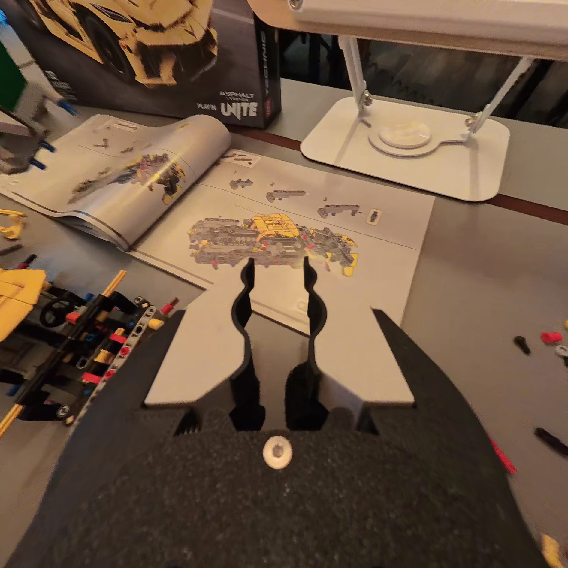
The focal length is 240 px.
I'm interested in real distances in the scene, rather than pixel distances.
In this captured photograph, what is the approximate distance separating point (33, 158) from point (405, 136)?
0.36 meters

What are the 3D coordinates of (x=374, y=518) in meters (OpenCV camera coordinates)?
(0.015, 0.040, 0.041)

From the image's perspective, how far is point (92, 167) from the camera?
0.32 m

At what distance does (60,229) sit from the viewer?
0.27m

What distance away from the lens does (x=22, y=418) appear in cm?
14.2

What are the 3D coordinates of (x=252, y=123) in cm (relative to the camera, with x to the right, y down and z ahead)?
(-4.4, -22.4, 33.9)

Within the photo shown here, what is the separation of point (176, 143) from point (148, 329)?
21.5 centimetres

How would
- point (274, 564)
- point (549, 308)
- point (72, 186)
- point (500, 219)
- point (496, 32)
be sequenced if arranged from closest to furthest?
point (274, 564) < point (496, 32) < point (549, 308) < point (500, 219) < point (72, 186)

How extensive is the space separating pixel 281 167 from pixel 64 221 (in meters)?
0.25

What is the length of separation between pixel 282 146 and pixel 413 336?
0.28m

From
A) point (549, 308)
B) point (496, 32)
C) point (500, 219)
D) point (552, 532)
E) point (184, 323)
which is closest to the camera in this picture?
point (184, 323)

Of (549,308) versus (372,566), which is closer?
(372,566)

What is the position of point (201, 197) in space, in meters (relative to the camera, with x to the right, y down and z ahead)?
(-0.093, -0.098, 0.274)

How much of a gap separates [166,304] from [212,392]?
150 millimetres

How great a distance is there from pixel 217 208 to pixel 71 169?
0.754ft

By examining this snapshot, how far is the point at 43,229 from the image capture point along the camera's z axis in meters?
0.27

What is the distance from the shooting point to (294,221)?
0.25m

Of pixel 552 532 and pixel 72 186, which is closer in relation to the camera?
pixel 552 532

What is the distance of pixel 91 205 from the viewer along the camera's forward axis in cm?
22.7

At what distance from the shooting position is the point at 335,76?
5.401 ft

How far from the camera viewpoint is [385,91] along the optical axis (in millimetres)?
1704

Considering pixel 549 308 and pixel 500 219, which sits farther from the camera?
pixel 500 219

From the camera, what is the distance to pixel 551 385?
162 millimetres
